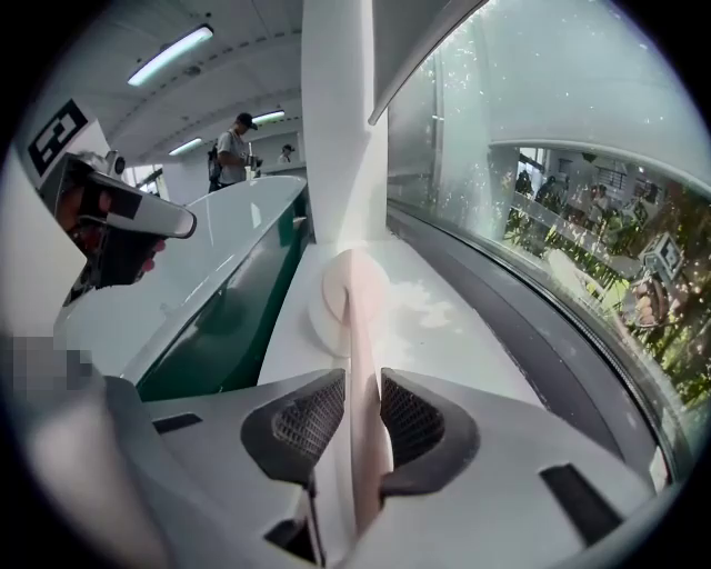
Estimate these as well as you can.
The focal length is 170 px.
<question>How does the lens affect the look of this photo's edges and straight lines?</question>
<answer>It's a fisheye view, with dark rounded corners and straight lines that look curved.</answer>
<question>the depth at pixel <400, 200>?</question>
<answer>96.5cm</answer>
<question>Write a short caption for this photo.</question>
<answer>Gripper holding a pale pink object beside a sunny window</answer>
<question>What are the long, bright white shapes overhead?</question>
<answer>Ceiling lights</answer>
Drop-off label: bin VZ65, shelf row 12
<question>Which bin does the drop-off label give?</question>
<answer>VZ65</answer>
